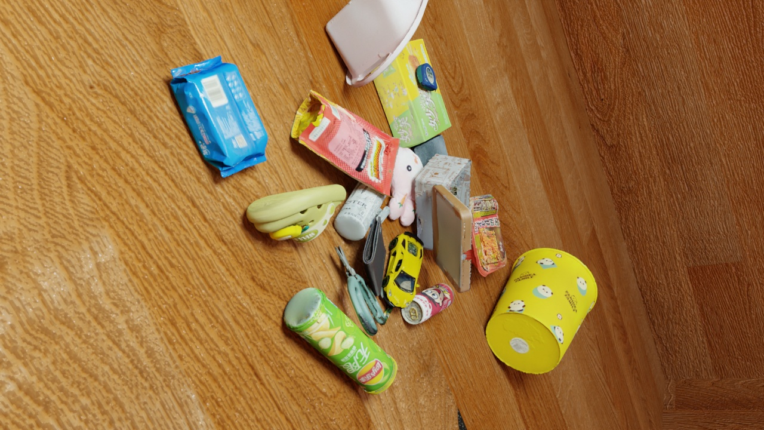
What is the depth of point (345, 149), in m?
0.899
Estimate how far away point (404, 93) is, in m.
1.146
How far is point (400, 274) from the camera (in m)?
1.022
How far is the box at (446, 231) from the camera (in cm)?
108.4
